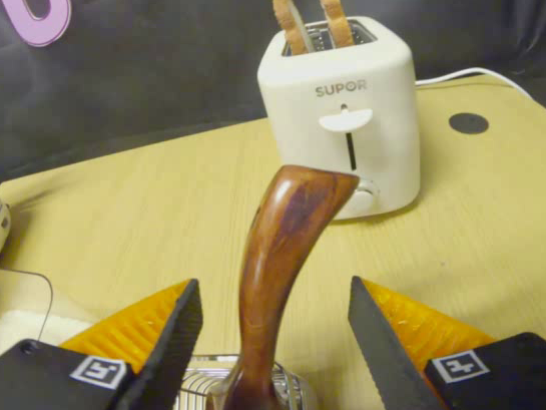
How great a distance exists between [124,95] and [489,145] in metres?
0.658

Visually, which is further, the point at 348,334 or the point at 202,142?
the point at 202,142

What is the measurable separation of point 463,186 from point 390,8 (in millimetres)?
371

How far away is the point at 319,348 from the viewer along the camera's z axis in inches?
8.52

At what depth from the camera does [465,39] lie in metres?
0.422

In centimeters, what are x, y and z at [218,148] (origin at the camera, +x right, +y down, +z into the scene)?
(-8.3, -9.6, 47.9)

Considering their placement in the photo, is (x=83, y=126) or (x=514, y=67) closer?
(x=514, y=67)

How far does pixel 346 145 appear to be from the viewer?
0.785 ft

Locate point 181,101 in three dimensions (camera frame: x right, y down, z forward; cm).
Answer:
(-18.5, -23.1, 59.4)

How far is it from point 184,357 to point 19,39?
82.9cm

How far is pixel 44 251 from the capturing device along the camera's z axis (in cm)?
38.3

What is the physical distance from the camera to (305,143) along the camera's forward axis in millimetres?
247

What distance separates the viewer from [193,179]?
16.98 inches

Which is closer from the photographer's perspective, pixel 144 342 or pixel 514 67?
pixel 144 342

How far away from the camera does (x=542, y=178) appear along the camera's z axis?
0.837ft

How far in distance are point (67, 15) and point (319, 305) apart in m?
0.732

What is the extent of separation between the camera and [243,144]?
471 mm
